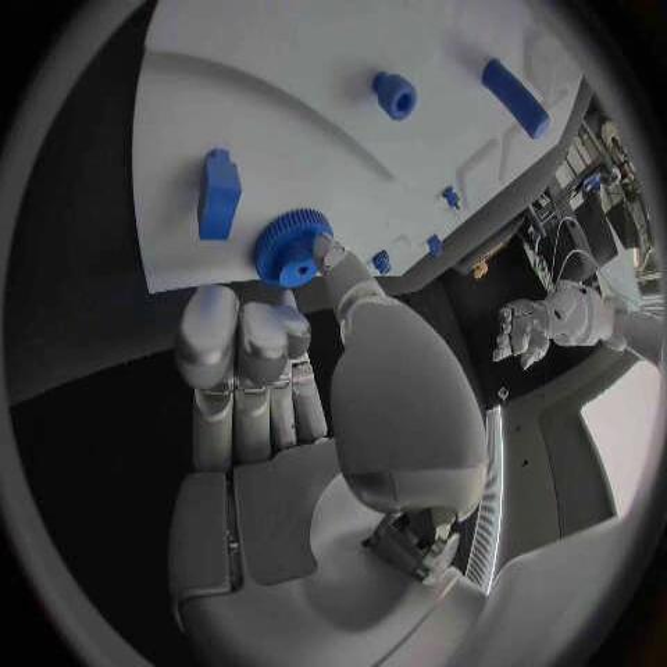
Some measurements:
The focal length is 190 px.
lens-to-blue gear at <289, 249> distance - 4.5 inches
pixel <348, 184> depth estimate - 4.2 inches
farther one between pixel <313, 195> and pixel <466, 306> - pixel <466, 306>
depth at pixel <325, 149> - 3.1 inches
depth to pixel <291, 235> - 4.3 inches
